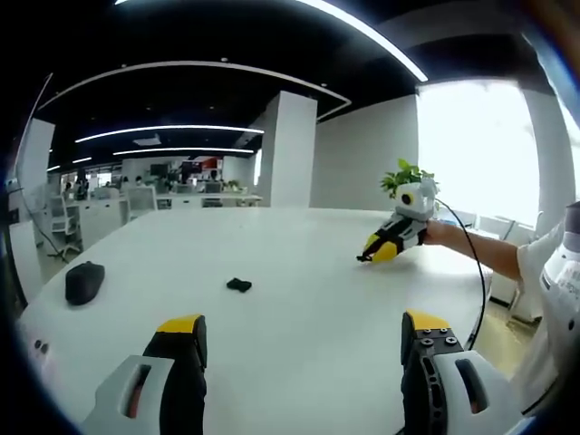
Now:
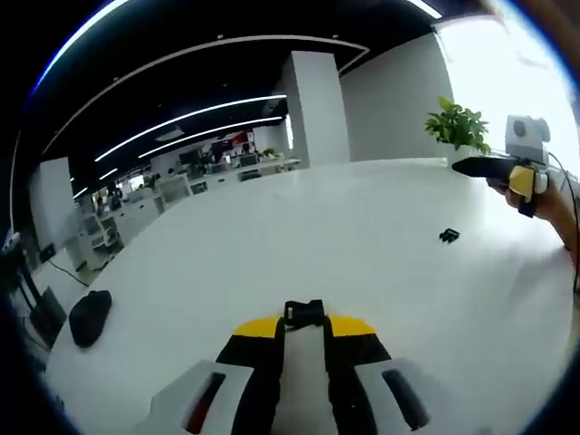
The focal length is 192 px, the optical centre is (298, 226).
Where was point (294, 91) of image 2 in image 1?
[272, 129]
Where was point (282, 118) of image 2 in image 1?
[253, 152]
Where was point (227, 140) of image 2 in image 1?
[198, 163]
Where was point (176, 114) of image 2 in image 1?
[160, 122]
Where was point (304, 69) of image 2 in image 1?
[288, 110]
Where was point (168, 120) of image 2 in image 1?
[151, 126]
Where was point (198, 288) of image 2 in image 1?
[183, 276]
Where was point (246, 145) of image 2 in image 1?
[213, 171]
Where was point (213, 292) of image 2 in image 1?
[195, 279]
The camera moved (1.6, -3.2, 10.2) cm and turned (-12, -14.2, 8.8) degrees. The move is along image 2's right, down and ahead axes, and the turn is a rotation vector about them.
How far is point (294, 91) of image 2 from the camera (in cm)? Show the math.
Same point in image 1: (272, 129)
Lens distortion: too large to triangulate
Depth: about 296.4 cm
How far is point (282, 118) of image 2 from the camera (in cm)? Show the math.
Same point in image 1: (253, 152)
Lens distortion: too large to triangulate
Depth: about 514.7 cm
